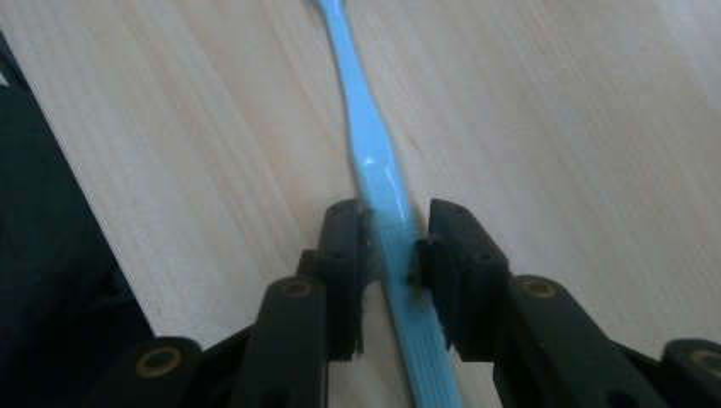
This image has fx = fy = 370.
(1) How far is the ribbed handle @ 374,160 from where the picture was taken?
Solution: 11.6 cm
